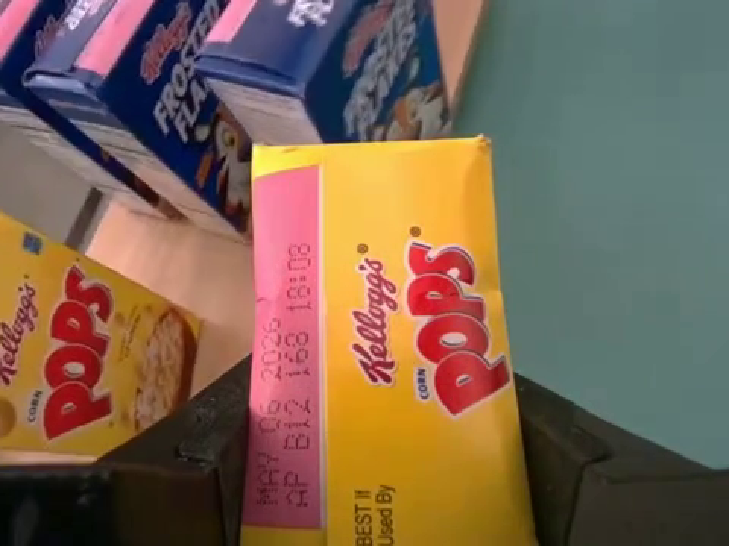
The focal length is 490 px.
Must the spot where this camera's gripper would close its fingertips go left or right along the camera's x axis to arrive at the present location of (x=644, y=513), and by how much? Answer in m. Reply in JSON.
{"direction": "right", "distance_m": 0.028}

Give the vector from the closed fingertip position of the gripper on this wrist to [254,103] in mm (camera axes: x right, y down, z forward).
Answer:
(-34, -71, 37)

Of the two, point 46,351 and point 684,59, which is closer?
point 46,351

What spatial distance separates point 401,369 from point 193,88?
0.157 meters

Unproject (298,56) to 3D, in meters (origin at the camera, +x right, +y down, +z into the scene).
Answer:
(-0.018, -0.058, 0.131)

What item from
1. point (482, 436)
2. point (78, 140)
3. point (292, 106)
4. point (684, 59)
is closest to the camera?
point (482, 436)

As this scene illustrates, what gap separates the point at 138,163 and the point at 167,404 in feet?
0.353

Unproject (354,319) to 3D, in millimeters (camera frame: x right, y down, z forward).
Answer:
(-2, 7, 77)

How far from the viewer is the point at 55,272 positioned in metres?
0.161

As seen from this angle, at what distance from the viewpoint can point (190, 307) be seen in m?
0.255

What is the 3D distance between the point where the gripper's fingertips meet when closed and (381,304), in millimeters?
36

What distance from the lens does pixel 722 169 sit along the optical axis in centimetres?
25.7

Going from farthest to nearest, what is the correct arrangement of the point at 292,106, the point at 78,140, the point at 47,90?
the point at 78,140 → the point at 47,90 → the point at 292,106

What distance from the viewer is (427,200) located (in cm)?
8.2

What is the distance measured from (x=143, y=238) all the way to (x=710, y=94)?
0.320 meters

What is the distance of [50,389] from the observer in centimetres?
15.6

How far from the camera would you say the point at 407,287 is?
0.078m

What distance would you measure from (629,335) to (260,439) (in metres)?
0.215

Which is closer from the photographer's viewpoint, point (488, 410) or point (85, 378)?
point (488, 410)

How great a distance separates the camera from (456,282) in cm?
7.8

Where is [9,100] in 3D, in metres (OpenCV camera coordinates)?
(-0.142, -0.069, 0.184)

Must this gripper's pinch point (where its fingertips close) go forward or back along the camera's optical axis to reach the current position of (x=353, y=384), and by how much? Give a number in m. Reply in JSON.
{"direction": "back", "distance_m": 0.036}

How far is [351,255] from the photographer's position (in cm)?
8.0

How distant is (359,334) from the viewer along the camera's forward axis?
0.076m

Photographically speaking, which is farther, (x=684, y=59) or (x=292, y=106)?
(x=684, y=59)

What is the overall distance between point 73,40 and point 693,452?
285mm

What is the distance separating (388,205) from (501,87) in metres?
0.261
